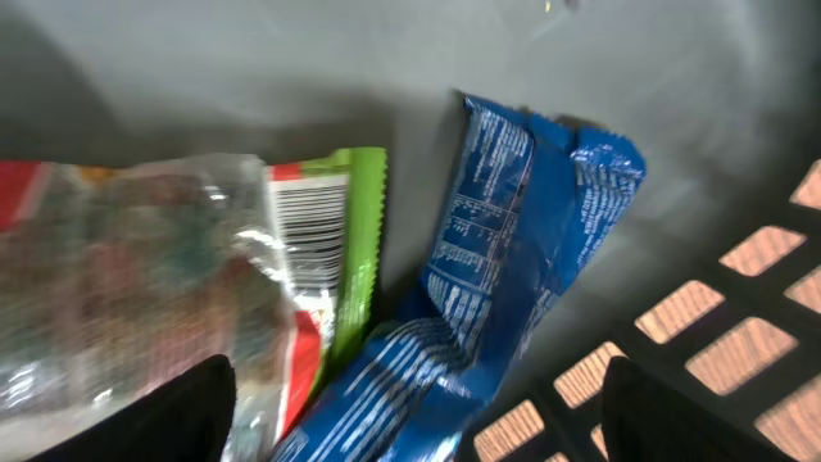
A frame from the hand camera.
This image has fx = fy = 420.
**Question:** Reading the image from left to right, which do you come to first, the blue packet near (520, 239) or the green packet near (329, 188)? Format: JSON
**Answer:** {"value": "the green packet"}

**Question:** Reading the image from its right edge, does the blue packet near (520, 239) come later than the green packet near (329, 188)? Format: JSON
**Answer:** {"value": "no"}

